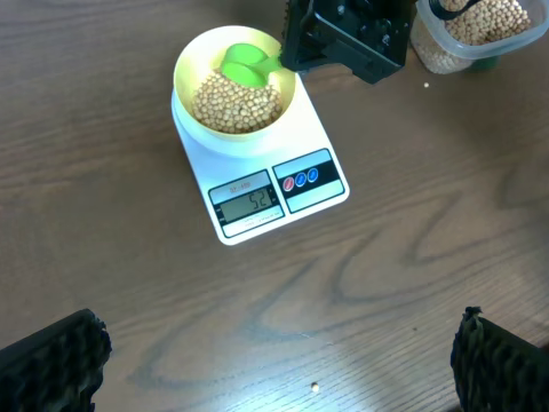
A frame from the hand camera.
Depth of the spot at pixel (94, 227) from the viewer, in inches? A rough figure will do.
15 in

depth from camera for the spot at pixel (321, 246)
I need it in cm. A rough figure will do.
41 cm

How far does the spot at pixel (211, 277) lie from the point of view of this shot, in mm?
388 mm

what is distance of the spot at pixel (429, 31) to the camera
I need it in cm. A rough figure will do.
42 cm

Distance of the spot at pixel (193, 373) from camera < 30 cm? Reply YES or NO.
NO

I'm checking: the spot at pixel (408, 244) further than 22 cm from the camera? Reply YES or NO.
YES

